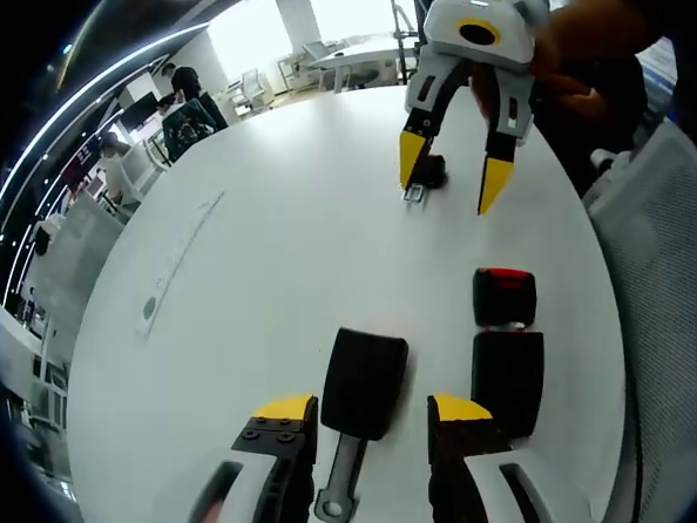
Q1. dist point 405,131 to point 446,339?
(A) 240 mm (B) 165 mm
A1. B

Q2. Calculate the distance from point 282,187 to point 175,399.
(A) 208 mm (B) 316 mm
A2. B

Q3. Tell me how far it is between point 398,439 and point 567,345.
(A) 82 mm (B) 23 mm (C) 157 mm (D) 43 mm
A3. C

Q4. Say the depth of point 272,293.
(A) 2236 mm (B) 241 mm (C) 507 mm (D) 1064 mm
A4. B

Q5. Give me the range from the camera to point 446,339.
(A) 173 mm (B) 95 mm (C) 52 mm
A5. A

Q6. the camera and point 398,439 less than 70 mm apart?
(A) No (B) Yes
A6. A

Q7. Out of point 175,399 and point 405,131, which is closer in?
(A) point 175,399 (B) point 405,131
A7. B

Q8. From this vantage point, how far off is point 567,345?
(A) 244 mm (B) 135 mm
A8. B

